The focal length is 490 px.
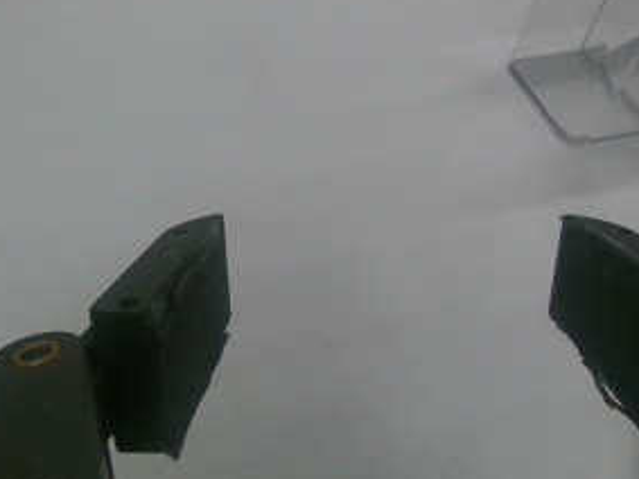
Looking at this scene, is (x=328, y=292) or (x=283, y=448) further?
(x=328, y=292)

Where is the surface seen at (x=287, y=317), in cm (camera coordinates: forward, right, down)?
(15.5, -1.0, 2.5)

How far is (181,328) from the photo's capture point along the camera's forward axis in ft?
0.252

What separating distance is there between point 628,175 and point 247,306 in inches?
6.25

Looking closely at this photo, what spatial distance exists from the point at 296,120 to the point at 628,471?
16.5 centimetres

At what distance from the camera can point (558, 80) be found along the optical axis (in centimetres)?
20.1

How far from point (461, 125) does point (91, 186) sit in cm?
14.9

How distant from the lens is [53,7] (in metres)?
0.246

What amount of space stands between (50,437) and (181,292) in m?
0.028

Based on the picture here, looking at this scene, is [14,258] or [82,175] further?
[82,175]

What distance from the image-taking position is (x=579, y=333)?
91 millimetres

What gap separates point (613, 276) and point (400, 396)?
7.6cm

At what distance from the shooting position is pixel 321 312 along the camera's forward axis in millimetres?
156

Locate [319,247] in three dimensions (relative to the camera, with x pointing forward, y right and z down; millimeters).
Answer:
(169, 0, 3)

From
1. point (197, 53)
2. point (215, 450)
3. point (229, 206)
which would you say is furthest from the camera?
point (197, 53)

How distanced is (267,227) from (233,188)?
2.2 cm

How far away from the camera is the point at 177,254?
83 mm

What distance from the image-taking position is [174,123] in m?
0.202

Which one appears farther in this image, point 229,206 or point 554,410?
point 229,206

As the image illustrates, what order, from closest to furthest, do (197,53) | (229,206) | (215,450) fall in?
1. (215,450)
2. (229,206)
3. (197,53)

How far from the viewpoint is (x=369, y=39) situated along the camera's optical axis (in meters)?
0.238

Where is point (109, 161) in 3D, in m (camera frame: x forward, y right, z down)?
(0.189, -0.080, -0.030)

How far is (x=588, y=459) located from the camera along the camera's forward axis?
0.433 ft
